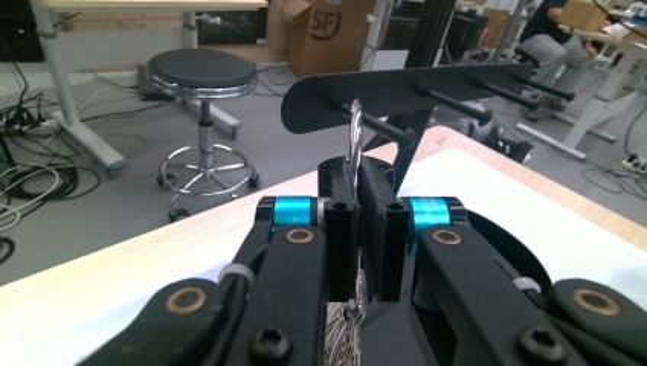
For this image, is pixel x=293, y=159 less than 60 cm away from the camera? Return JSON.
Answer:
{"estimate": false}
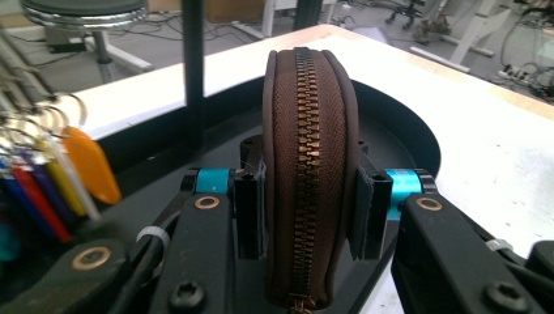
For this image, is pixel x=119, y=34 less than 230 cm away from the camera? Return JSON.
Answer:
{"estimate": true}
